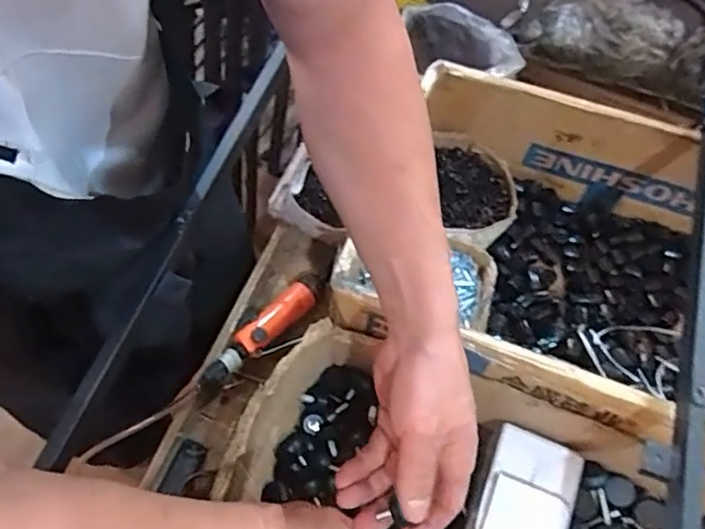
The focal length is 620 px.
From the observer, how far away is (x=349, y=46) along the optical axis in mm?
451

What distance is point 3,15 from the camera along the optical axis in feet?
0.891

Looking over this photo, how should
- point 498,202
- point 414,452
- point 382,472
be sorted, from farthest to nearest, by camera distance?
point 498,202, point 382,472, point 414,452

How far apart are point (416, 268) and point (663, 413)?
286 mm

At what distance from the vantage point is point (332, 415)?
70.6 centimetres

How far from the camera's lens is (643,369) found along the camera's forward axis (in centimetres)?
75.6

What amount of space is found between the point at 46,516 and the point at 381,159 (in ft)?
1.060

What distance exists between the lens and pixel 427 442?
45.2 cm

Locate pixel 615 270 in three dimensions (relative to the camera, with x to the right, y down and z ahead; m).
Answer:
(0.340, 0.007, 0.837)

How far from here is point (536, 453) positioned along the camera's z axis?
0.652m

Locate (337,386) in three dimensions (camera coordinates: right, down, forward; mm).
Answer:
(-18, 139, 712)

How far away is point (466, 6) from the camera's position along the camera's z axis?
0.848 metres

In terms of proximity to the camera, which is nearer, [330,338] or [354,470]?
[354,470]

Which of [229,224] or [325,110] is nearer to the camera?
[325,110]

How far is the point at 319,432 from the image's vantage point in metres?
0.692

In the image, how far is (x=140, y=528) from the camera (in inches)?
16.18

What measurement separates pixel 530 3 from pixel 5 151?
749mm

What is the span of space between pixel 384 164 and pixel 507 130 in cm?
39.4

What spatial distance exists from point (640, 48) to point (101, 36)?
72.9 cm

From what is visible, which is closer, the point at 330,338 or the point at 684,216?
the point at 330,338

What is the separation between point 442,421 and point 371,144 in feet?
0.692

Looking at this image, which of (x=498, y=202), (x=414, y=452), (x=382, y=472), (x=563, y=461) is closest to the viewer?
(x=414, y=452)

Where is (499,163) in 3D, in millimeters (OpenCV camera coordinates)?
(190, -131, 831)
